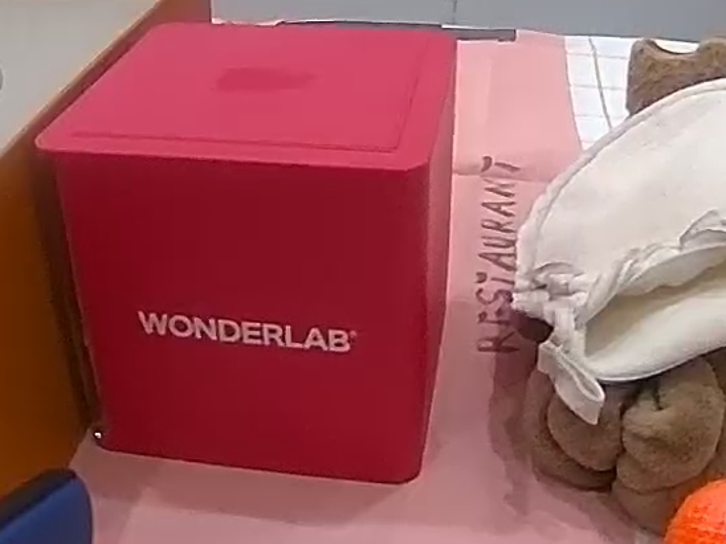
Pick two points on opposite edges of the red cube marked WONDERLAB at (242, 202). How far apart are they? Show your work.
Physical size ≈ 15.3 cm
Endpoints: (232, 464), (249, 25)
Apparent size = √((249 - 232)² + (464 - 25)²) = 439 px
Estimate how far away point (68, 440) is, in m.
0.32
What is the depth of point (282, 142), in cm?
27.3
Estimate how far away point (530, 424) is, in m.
0.32
